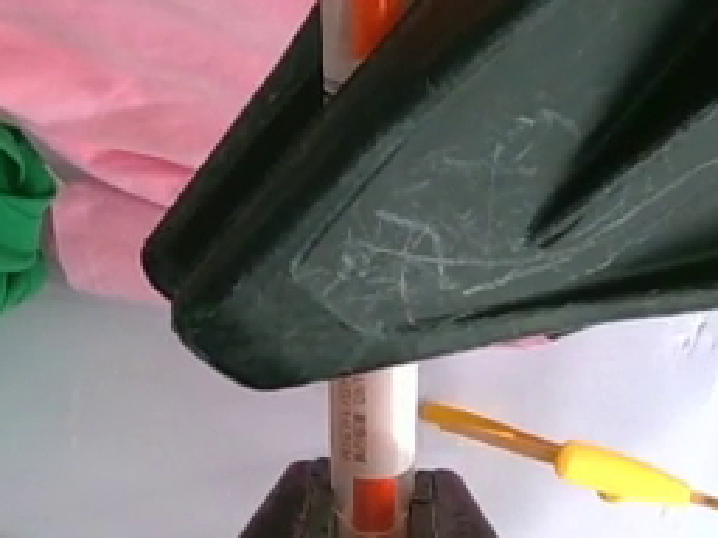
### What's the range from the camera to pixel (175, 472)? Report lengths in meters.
0.736 meters

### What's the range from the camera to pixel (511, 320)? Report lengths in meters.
0.113 meters

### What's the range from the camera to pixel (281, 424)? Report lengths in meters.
0.742 meters

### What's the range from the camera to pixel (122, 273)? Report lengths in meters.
0.749 meters

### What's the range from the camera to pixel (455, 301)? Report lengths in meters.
0.110 meters

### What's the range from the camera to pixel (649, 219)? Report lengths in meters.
0.113 meters

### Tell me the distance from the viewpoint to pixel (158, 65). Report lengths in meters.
0.613 meters

